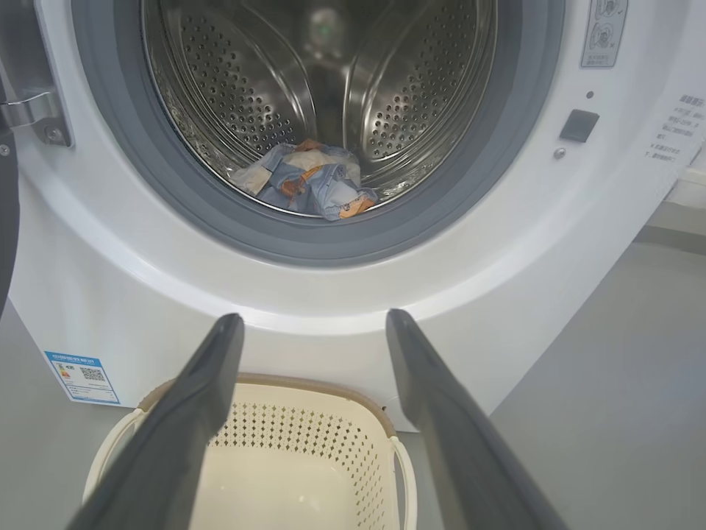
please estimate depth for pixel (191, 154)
~0.315 m

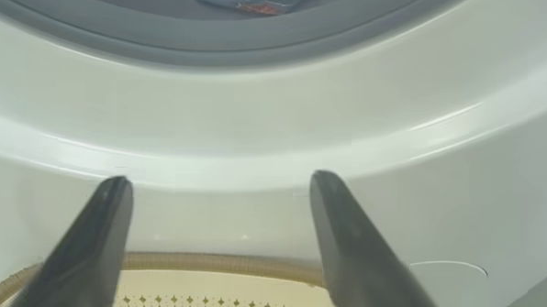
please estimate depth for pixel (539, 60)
~0.203 m

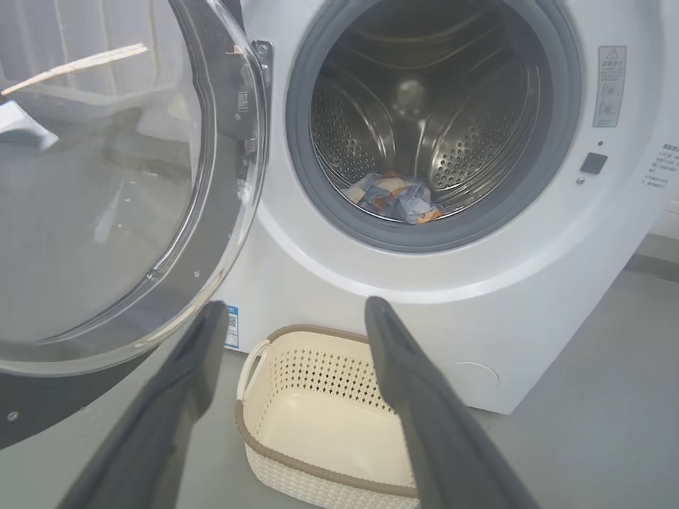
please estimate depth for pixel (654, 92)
~0.343 m

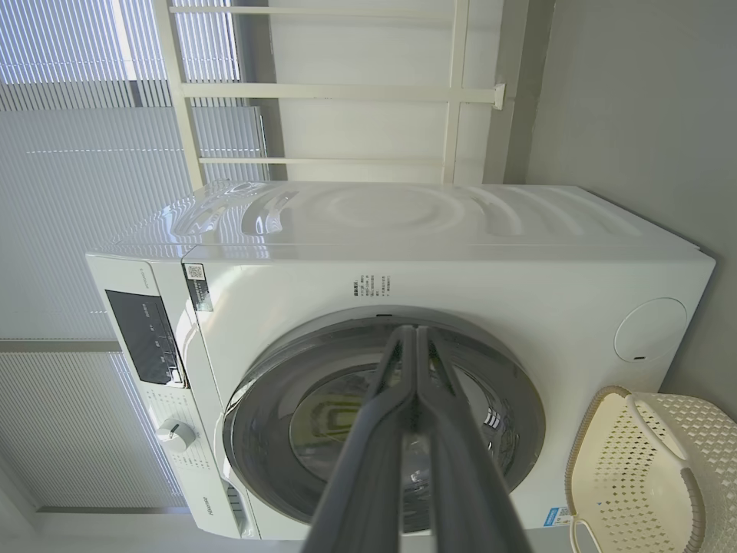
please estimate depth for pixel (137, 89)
~1.213 m

